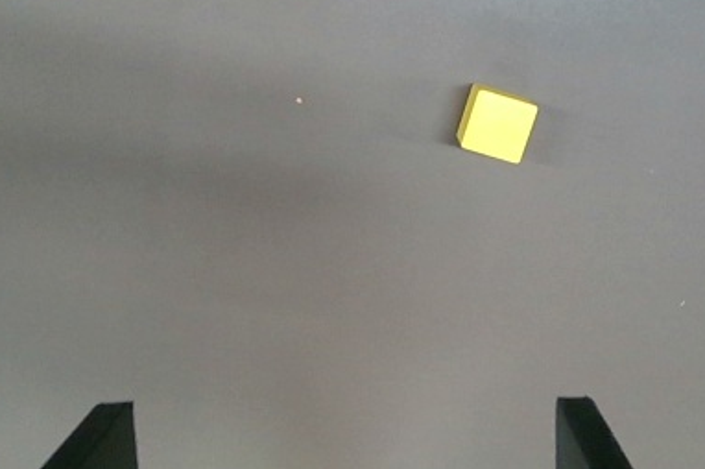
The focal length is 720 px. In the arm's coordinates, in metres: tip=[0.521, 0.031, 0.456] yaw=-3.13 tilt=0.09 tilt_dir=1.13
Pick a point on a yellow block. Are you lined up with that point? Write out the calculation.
Yellow block: pixel (497, 120)
Going straight down, the gripper lands at: (398, 114)
Error right in the picture ≈ 0.080 m
Error up in the picture ≈ 0.002 m
Picture right, in the arm's axes = (cos(yaw), sin(yaw)) = (cos(-3.13), sin(-3.13)) = (-1.000, -0.012)
Picture up, in the arm's axes = (-sin(yaw), cos(yaw)) = (0.012, -1.000)
Move = error right · picture right + error up · picture up = 0.080 · (-1.000, -0.012) + 0.002 · (0.012, -1.000) = (-0.080, -0.003) m
Goal = tip + move = (0.521, 0.031) + (-0.080, -0.003) = (0.441, 0.028) m
Distance to move = √((-0.080)² + (-0.003)²) = 0.080 m
Lined up (within 0.02 m)? 0.080 ≥ 0.02, so no
